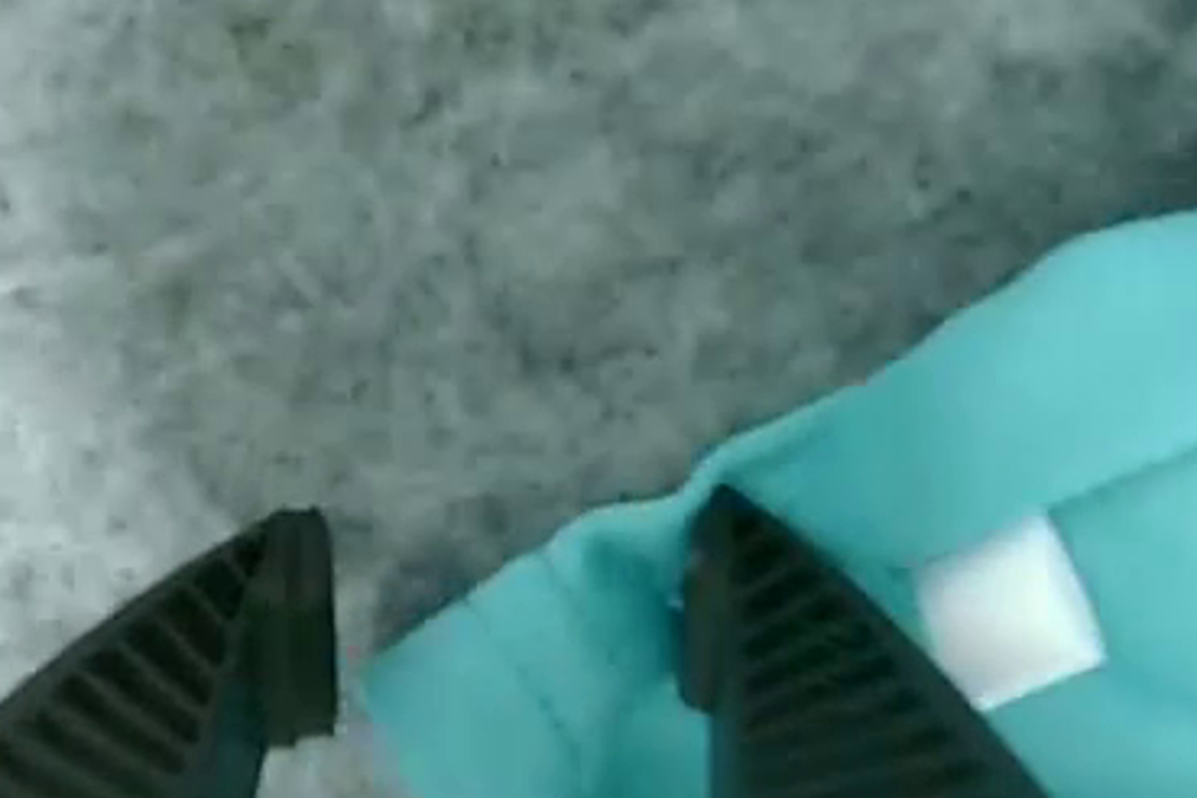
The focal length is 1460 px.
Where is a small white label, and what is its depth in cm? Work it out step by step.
Location: (1003, 601)
Edge pixels: (975, 546), (1038, 689)
Apparent size = sqrt((1038 - 975)^2 + (689 - 546)^2) = 156 px
Physical size: about 1.2 cm
Depth = focal length * physical size / apparent size = 1460 * 1.2 / 156 = 11.2 cm
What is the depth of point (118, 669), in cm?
10.5
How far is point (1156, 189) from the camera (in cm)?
11.5
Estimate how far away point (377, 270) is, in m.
0.116
